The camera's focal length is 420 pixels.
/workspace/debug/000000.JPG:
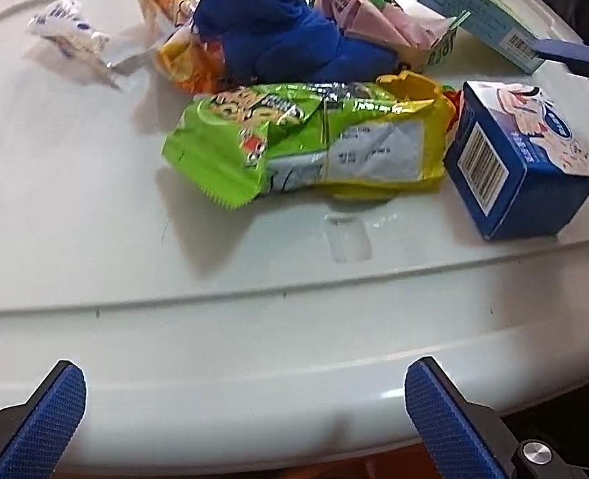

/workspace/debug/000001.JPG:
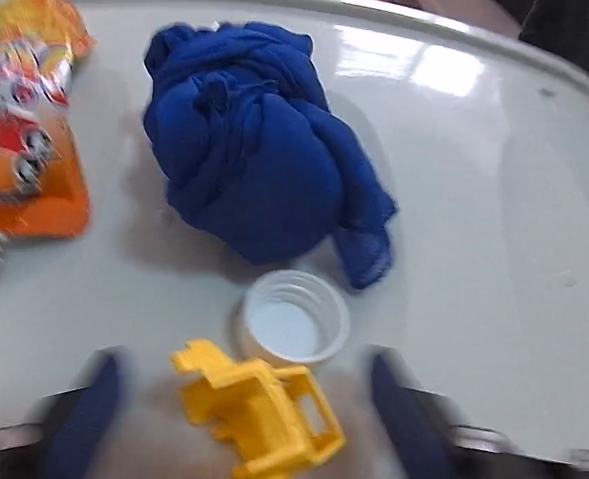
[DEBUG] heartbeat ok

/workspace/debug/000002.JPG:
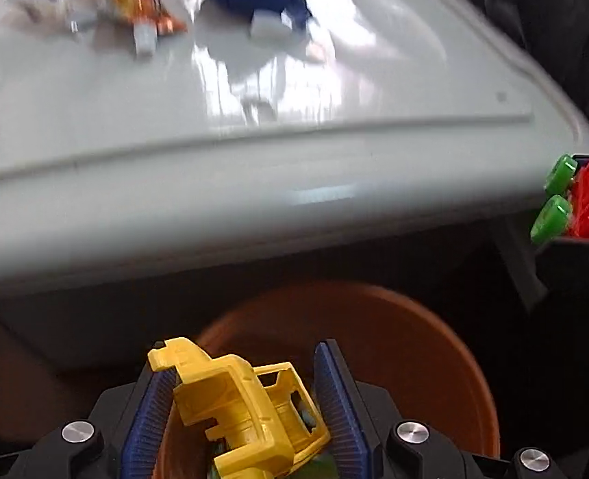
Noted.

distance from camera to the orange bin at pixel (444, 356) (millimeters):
297
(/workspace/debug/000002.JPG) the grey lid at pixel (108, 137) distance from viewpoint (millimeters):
235
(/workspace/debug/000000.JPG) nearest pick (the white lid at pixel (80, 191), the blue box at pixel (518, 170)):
blue box
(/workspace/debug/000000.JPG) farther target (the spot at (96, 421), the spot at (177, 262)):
spot at (177, 262)
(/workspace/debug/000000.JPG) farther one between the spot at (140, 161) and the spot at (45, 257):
spot at (140, 161)
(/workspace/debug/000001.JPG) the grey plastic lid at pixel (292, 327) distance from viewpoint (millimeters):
123
